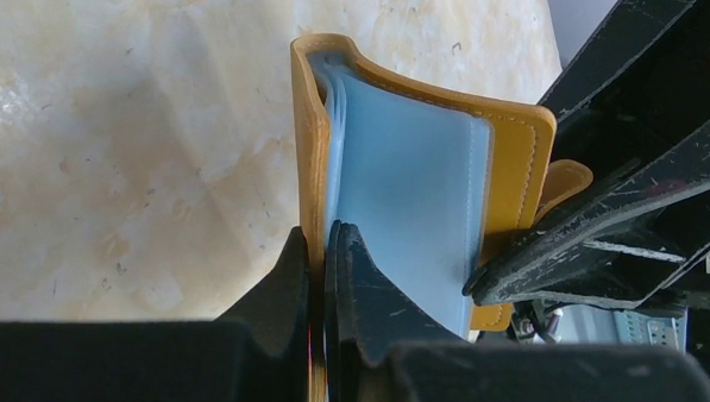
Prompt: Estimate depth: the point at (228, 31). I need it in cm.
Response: It's 20.8 cm away.

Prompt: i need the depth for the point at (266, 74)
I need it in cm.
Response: Maybe 22.6 cm.

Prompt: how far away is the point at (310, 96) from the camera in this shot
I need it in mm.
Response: Maybe 122 mm.

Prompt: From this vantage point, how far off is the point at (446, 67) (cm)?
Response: That's 37.6 cm.

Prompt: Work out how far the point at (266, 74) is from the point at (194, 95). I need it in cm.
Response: The distance is about 4.2 cm.

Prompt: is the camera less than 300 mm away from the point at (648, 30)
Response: yes

